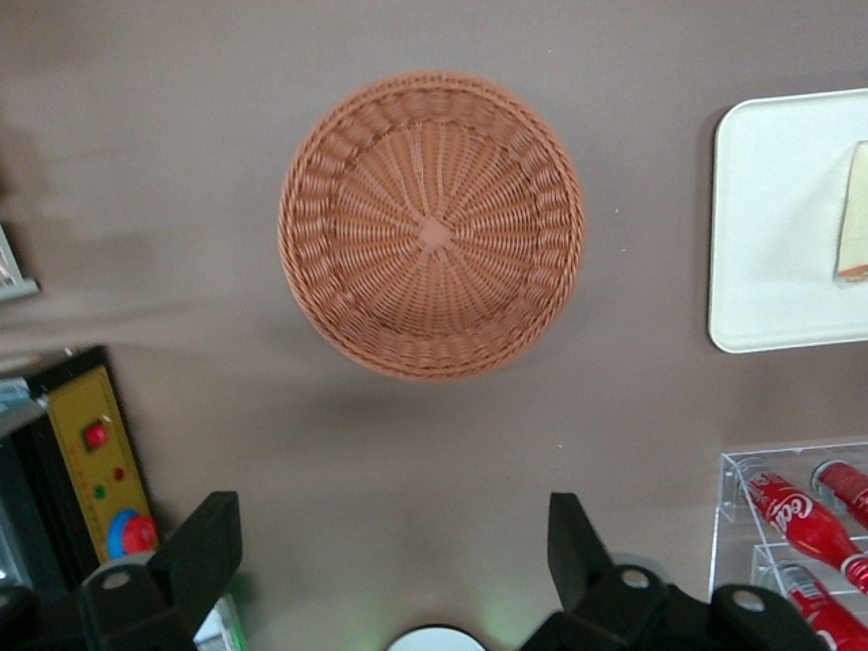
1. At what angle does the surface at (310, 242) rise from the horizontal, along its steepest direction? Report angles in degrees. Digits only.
57
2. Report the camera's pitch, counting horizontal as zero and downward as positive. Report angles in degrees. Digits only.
76
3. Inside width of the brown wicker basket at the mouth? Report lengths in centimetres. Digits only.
27
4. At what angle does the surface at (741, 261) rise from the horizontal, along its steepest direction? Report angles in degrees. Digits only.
0
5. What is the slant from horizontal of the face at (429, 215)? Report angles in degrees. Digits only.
2
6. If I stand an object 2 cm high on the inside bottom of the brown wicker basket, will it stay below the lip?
yes
